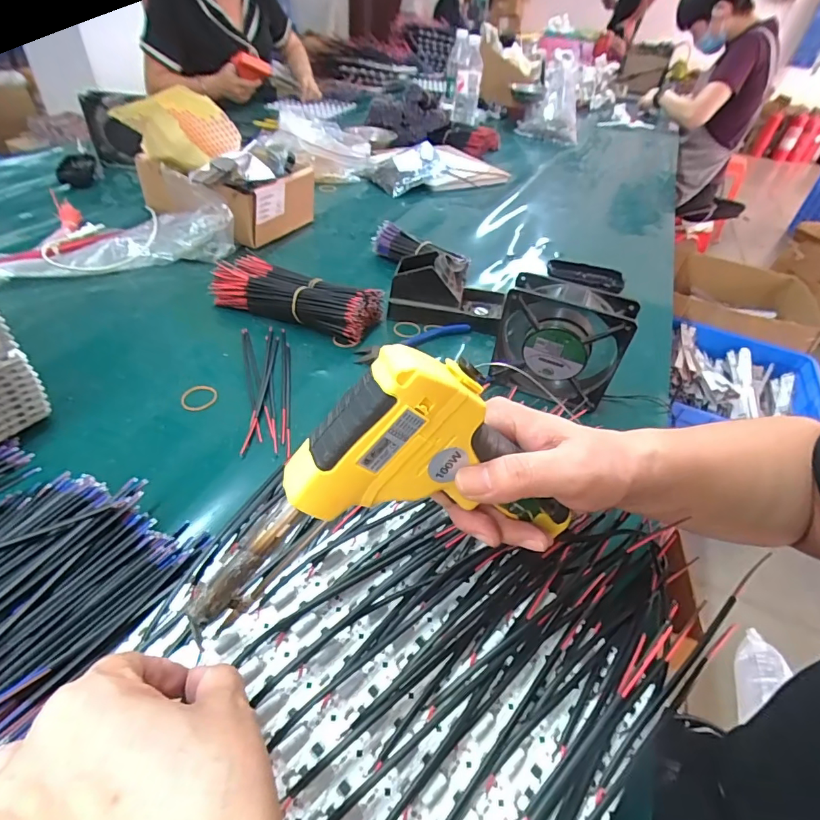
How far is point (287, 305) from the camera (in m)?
0.550
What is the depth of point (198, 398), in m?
0.459
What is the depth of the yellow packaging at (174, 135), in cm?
61.9
